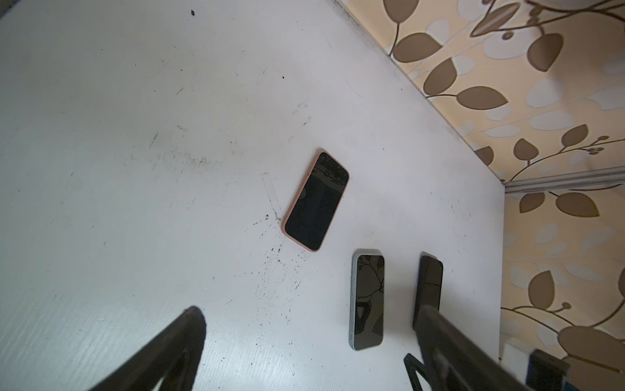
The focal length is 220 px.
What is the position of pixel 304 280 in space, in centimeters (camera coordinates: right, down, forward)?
(-1.2, 12.2, 33.7)

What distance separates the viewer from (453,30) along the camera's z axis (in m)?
0.459

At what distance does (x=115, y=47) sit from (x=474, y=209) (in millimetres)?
838

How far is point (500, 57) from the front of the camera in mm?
476

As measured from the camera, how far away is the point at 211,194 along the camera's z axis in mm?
283

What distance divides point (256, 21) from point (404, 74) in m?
0.405

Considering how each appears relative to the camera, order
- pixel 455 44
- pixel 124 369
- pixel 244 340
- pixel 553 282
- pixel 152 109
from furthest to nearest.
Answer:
1. pixel 553 282
2. pixel 455 44
3. pixel 244 340
4. pixel 152 109
5. pixel 124 369

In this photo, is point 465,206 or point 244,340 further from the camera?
point 465,206

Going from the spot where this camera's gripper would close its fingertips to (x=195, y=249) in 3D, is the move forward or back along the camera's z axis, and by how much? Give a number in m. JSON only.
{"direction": "forward", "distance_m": 0.173}

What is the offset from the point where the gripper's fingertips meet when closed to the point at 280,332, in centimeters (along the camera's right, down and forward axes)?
(-4.4, 13.1, 21.5)

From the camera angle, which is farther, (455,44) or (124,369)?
(455,44)

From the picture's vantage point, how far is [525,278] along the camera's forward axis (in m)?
0.699

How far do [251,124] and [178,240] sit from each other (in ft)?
0.572

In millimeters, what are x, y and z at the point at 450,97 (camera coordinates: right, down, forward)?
(379, -251, 593)

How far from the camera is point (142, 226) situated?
243 millimetres

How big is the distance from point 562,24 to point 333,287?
61.0 centimetres

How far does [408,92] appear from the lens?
1.778 feet

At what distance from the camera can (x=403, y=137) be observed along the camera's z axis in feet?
1.666

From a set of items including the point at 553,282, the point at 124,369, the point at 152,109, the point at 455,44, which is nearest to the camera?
the point at 124,369

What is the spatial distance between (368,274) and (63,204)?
410mm

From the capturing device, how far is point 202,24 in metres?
0.301

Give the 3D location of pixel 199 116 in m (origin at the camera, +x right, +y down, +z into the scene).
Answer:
(-0.148, -0.097, 0.286)

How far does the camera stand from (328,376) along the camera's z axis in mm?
340

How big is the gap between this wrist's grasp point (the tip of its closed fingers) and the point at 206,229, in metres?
0.225

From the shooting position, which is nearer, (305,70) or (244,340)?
(244,340)

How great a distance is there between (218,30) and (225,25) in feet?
0.048

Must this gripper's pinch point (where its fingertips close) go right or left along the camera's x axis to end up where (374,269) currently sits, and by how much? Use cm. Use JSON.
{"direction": "right", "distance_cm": 11.6}
